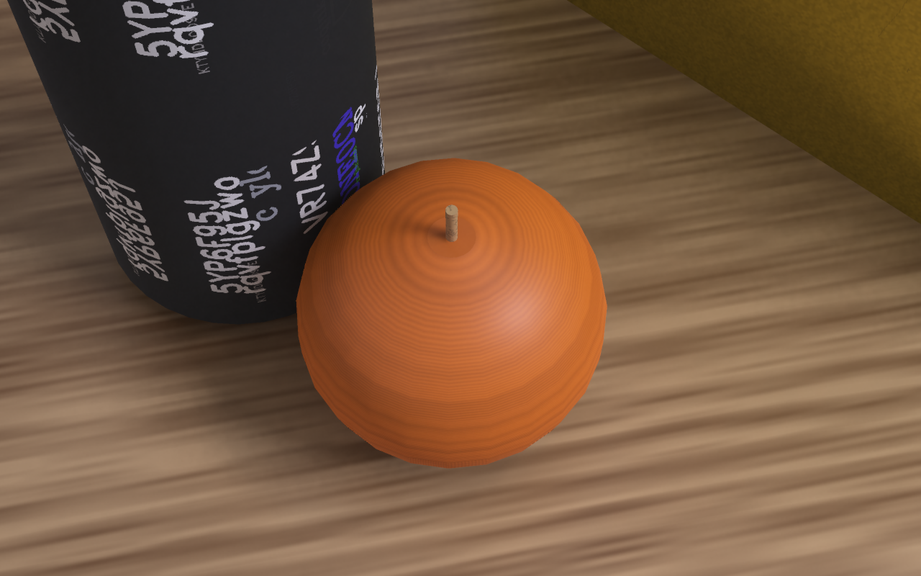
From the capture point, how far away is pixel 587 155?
36.7cm

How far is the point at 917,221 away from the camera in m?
0.356

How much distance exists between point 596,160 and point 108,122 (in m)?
0.148

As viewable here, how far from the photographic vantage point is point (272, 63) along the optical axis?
25.4cm

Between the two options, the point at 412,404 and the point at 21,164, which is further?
the point at 21,164

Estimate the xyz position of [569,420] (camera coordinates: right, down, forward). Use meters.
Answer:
(0.027, 0.033, 0.327)

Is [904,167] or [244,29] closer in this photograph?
[244,29]

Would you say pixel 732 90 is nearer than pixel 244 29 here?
No

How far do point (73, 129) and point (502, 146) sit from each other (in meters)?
0.129

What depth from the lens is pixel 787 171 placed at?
364 mm

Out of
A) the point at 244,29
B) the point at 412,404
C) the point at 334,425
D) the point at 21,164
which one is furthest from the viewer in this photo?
the point at 21,164

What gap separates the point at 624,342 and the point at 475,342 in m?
0.078

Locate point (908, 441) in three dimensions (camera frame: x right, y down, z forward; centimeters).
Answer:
(11.0, 3.8, 32.4)

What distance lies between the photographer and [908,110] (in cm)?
33.0

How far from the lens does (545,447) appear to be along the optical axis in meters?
0.323

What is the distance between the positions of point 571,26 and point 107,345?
16.2 cm

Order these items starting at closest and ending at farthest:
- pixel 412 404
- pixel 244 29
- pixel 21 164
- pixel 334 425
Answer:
pixel 244 29 → pixel 412 404 → pixel 334 425 → pixel 21 164

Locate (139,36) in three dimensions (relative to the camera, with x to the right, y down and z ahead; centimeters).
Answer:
(-5.8, -4.5, 23.8)

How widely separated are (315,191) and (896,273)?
0.157 meters

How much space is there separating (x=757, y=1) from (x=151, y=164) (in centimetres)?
16.3

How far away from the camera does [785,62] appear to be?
34.9 centimetres

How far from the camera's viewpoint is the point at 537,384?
27.8 cm

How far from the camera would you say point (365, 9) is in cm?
27.6
